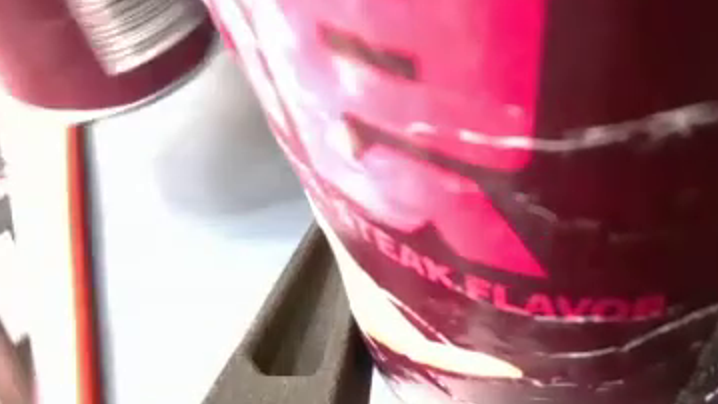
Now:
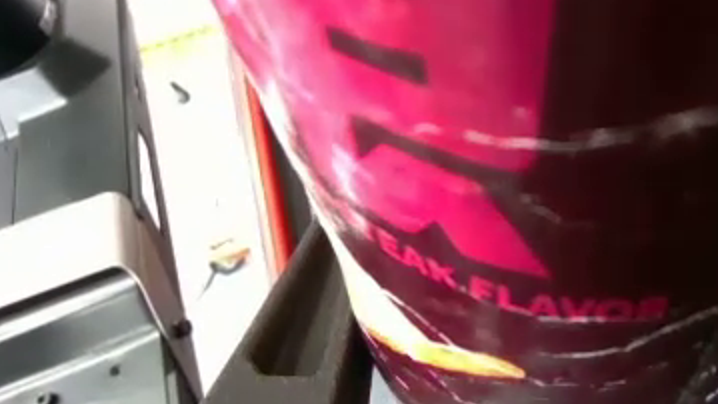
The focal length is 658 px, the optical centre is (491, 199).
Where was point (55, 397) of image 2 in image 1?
out of view
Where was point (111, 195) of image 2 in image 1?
out of view
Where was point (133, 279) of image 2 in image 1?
out of view
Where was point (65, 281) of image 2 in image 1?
out of view
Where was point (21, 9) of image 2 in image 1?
out of view
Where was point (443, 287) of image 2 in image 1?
on the gripper
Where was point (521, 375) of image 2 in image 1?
on the gripper
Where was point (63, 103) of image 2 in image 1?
out of view
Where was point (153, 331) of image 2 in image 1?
out of view
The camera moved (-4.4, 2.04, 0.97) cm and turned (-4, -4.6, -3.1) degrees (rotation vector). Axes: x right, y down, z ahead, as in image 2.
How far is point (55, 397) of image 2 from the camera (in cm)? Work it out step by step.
Match in image 1: out of view, so can't triangulate
Estimated depth ≈ 32.5 cm
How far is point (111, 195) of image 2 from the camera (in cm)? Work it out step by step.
Match in image 1: out of view, so can't triangulate
Estimated depth ≈ 35.8 cm
